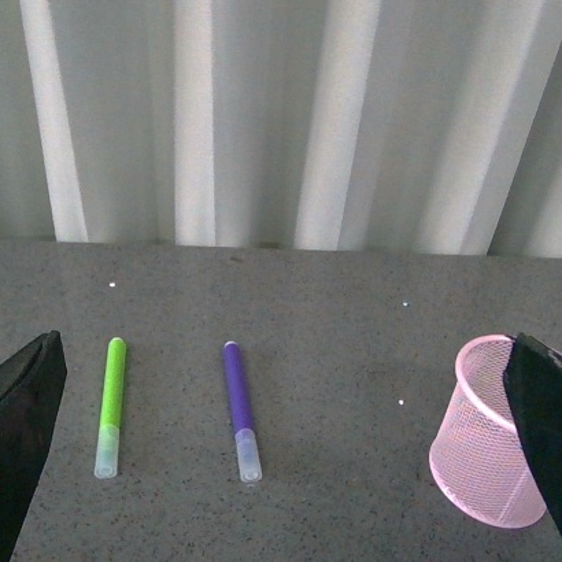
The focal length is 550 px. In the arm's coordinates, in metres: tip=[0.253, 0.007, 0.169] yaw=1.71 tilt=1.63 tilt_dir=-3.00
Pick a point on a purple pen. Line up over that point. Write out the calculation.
Purple pen: pixel (239, 409)
Where the gripper would land: below the picture
Gap right in the picture: about 0.005 m
Gap up in the picture: about 0.249 m
Picture right, in the arm's axes = (cos(yaw), sin(yaw)) = (cos(1.71), sin(1.71)) = (-0.139, 0.990)
Picture up, in the arm's axes = (-sin(yaw), cos(yaw)) = (-0.990, -0.139)
Move = gap right * picture right + gap up * picture up = 0.005 * (-0.139, 0.990) + 0.249 * (-0.990, -0.139) = (-0.247, -0.030) m
New position = tip + move = (0.253, 0.007) + (-0.247, -0.030) = (0.006, -0.023) m
Distance to move = sqrt((-0.247)^2 + (-0.030)^2) = 0.249 m
Lined up before the move (within 0.02 m)? 0.249 >= 0.02, so no
